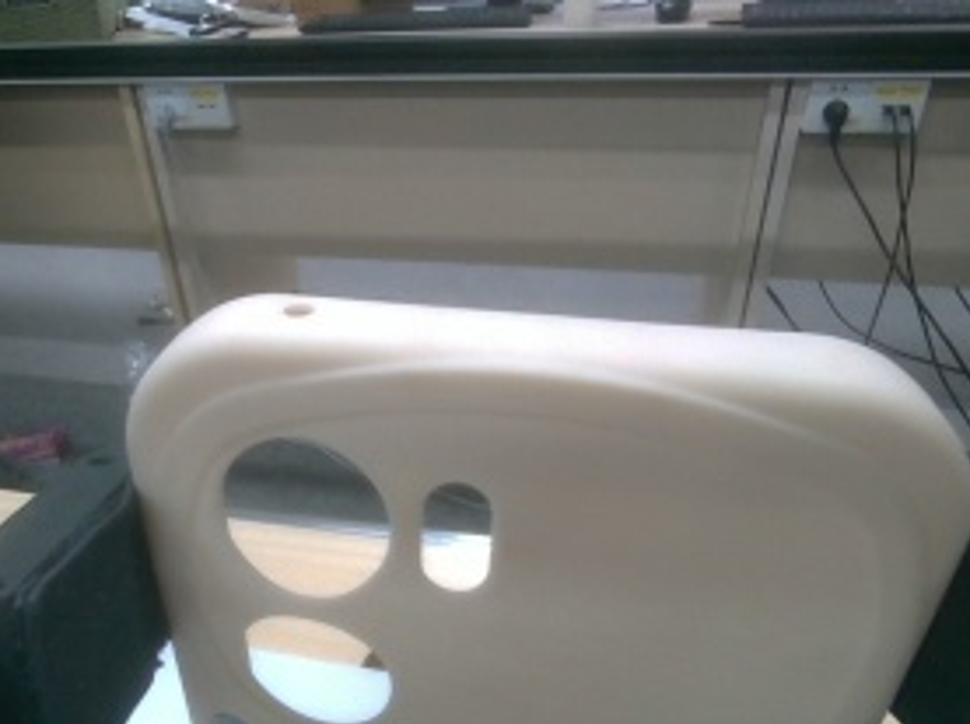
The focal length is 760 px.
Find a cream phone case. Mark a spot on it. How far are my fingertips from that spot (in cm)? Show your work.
Where the fingertips would meet: at (483, 465), depth ~ 11.2 cm
Cream phone case: at (558, 578), depth ~ 7.6 cm
Forward = object depth - fingertip depth = 7.6 - 11.2 = -3.6 cm
Right of the fingertips ~ 0.5 cm
Down from the fingertips ~ 0.9 cm
Distance = sqrt(forward**2 + right**2 + down**2) = sqrt((-3.6)**2 + 0.5**2 + 0.9**2) = 3.7 cm
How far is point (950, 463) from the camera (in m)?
0.067
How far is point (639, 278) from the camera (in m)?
1.594
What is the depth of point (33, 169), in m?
1.619
